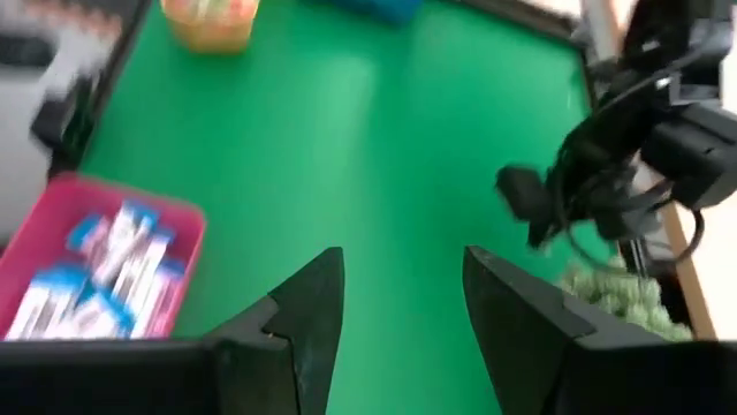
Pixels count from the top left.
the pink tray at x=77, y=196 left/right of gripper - Left
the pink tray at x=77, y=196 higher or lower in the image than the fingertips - Higher
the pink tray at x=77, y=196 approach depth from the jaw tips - 20.7 cm
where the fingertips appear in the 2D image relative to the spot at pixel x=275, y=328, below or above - Above
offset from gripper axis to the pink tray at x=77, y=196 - Left 26.4 cm and down 5.1 cm
